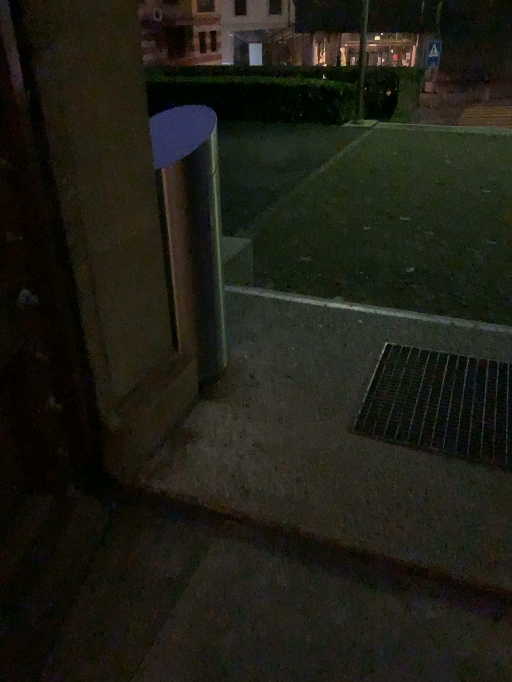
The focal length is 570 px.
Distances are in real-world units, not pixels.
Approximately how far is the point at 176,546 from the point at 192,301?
88 centimetres

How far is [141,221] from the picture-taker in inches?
69.6

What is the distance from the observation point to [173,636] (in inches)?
54.8

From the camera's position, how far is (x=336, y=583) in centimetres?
152

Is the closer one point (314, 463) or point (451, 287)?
point (314, 463)

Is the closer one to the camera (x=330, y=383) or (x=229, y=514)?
(x=229, y=514)

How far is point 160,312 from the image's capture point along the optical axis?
2.00 m

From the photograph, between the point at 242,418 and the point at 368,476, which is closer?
the point at 368,476

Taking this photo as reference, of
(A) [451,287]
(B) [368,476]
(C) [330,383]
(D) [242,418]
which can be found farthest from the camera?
(A) [451,287]

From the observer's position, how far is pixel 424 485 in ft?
5.93

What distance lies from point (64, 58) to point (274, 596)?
4.69ft

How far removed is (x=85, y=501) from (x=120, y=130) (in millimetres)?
1048

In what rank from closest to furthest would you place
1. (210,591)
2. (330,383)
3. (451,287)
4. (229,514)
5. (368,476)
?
(210,591)
(229,514)
(368,476)
(330,383)
(451,287)

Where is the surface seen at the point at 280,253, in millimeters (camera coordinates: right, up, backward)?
(212, 681, -4801)

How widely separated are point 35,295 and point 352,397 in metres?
1.37

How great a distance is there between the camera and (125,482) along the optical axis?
1.83 meters

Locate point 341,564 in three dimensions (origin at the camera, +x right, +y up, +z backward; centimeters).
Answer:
(24, -64, -156)

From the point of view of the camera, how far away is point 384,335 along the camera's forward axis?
8.92ft

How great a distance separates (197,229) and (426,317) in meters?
1.37

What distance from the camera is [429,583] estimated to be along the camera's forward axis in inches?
59.2

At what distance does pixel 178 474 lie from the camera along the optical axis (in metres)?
1.87

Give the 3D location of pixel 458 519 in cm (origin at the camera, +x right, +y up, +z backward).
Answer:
(60, -55, -167)

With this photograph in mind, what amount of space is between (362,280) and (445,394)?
222 centimetres
